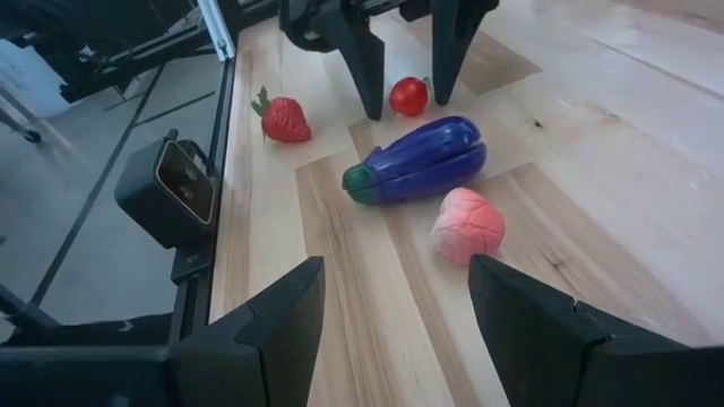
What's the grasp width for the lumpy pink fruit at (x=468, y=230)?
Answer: Looks like 25 mm.
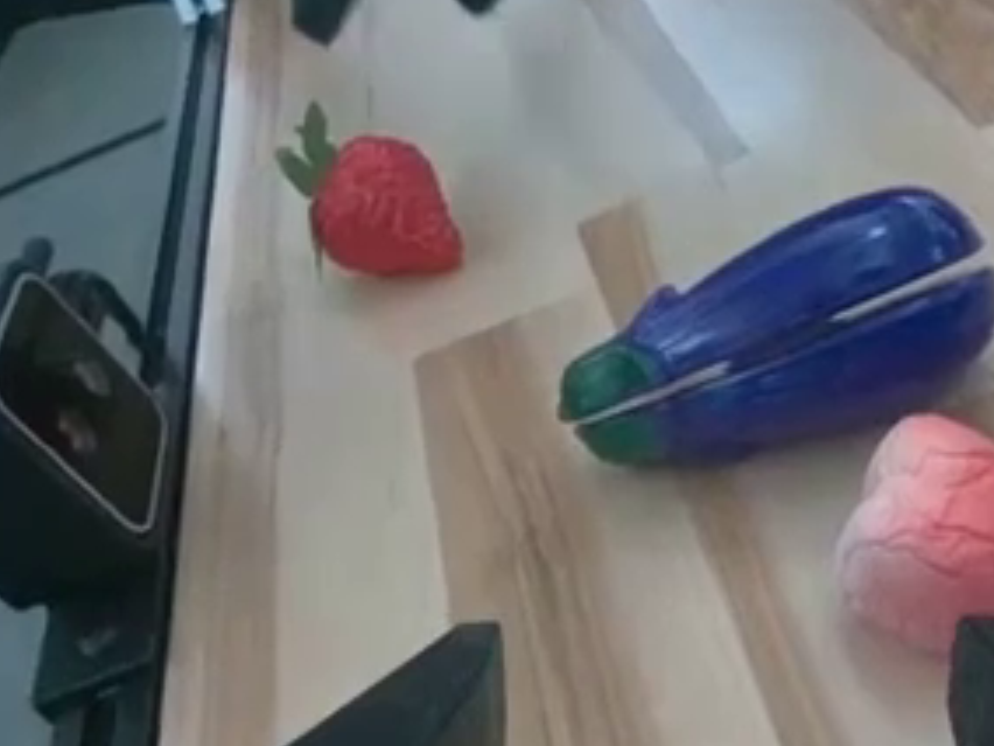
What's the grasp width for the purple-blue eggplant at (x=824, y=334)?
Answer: Looks like 31 mm.
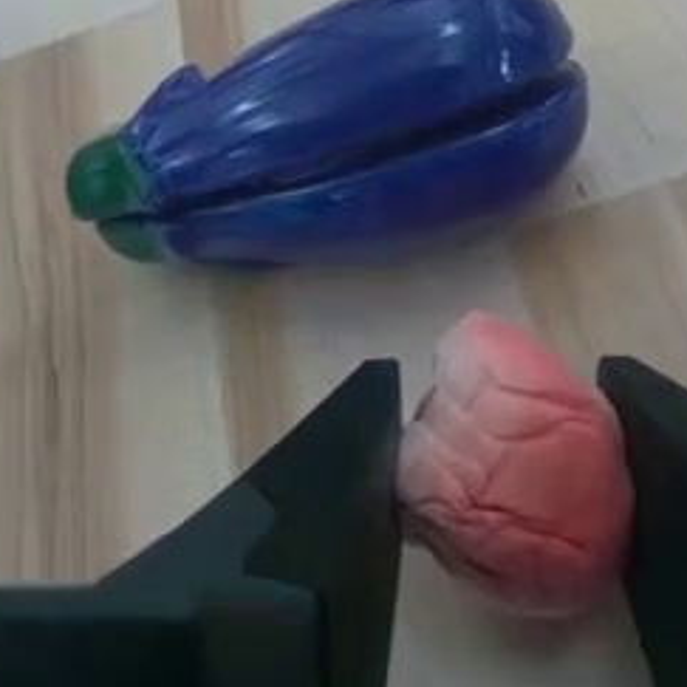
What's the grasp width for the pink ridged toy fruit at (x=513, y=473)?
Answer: Looks like 23 mm.
